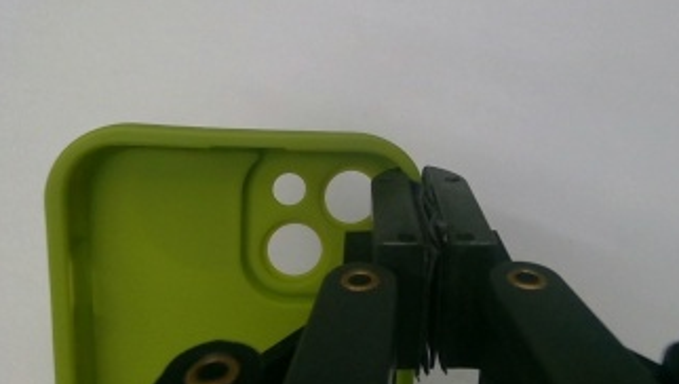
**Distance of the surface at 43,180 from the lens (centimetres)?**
In camera coordinates, the surface at 43,180 has a depth of 22.1 centimetres.

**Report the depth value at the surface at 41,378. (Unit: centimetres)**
The distance between the lens and the surface at 41,378 is 18.6 centimetres.

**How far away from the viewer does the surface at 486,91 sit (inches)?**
From the viewpoint of this photo, the surface at 486,91 is 8.4 inches away.

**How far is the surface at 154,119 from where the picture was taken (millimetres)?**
The surface at 154,119 is at a depth of 228 millimetres.

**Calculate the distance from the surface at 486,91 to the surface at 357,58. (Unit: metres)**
Straight-line distance, the surface at 486,91 to the surface at 357,58: 0.066 metres.

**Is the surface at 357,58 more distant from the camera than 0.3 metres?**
no

